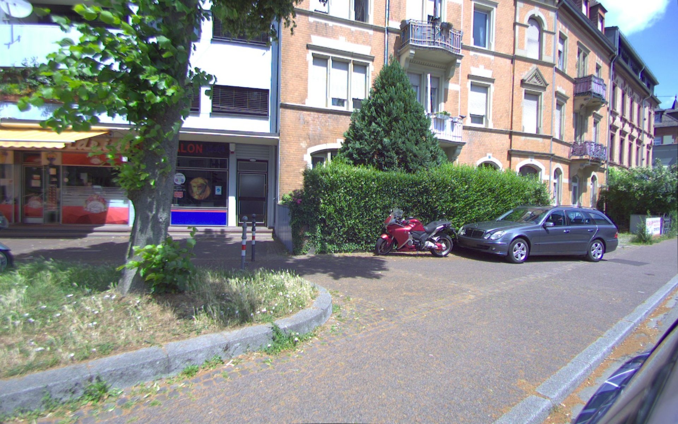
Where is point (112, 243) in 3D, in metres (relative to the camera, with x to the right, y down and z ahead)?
(-6.64, 1.01, 10.46)

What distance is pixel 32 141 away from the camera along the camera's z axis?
9949mm

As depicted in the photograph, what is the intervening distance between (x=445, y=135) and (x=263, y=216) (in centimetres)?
785

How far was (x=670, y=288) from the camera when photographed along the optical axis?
667cm

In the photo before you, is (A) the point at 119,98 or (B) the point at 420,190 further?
(B) the point at 420,190

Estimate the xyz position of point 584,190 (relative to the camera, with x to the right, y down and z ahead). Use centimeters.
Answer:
(1469, -98, 2060)

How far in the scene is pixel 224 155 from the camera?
13.3 meters

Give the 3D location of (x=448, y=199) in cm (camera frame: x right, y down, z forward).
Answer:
(330, -23, 1008)

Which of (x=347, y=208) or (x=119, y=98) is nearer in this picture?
(x=119, y=98)

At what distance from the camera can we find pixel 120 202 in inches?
505

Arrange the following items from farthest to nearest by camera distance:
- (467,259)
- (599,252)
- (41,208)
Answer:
1. (41,208)
2. (599,252)
3. (467,259)

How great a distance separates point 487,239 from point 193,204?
11.9m

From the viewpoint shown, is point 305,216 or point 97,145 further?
point 305,216

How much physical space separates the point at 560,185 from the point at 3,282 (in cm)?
2158

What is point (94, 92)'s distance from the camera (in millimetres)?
3655

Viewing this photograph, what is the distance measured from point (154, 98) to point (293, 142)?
9.39 metres

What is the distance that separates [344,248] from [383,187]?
6.13ft

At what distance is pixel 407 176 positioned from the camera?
9.67 m

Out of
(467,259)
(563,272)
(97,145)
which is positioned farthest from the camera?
(467,259)

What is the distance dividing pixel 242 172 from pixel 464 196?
27.2 feet

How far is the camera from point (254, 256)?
8.47 metres

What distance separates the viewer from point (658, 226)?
1658 centimetres

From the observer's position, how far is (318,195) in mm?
8785
